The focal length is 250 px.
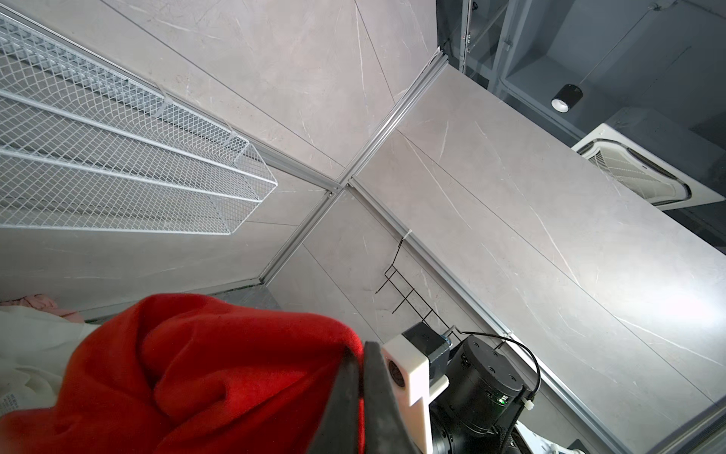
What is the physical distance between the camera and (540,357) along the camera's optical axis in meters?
0.658

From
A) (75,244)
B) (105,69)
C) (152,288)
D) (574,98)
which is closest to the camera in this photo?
(105,69)

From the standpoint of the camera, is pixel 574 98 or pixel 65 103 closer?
pixel 65 103

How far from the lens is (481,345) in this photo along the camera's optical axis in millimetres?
255

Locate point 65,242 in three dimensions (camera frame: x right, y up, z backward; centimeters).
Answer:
(-45.4, -3.7, -38.8)

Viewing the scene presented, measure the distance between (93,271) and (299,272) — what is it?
53.6 centimetres

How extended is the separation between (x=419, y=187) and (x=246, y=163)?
1.697 ft

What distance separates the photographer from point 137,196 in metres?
0.415

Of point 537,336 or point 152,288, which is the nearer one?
point 152,288

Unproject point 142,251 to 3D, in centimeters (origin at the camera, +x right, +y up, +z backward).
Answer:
(-43.0, -6.2, -49.5)

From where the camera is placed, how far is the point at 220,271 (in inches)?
28.68

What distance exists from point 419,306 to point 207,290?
2.023ft

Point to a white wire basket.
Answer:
(118,157)

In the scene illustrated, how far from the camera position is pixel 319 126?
2.061 feet

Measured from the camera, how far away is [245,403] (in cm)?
8.7

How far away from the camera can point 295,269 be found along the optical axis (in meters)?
0.923

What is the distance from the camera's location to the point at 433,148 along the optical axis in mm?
801

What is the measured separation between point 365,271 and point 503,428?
598 millimetres
